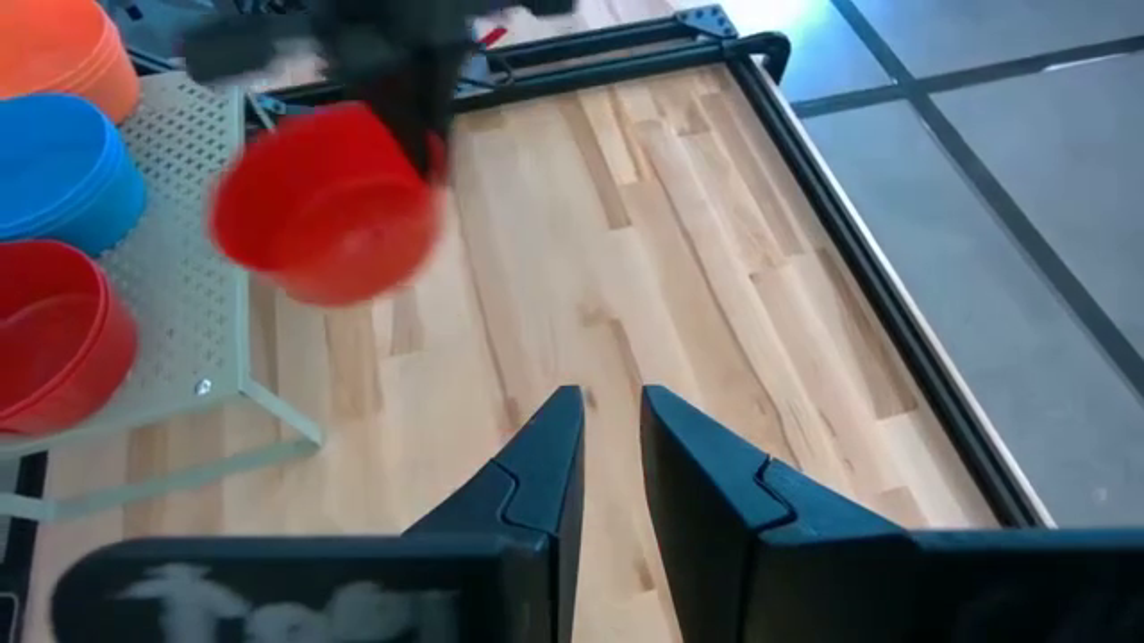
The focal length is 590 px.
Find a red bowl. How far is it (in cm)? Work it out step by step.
Location: (65, 318)
Edge pixels: (68, 247), (68, 425)
Apparent size = 425 − 247 = 178 px
True size ≈ 10.6 cm
Distance from the camera = focal length × true size ÷ apparent size = 590 × 10.6 ÷ 178 = 35.1 cm
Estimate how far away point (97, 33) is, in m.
0.442
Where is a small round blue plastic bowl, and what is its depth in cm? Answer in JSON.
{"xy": [74, 188], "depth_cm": 36.3}
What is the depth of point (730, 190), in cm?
60.6
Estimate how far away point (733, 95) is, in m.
0.673
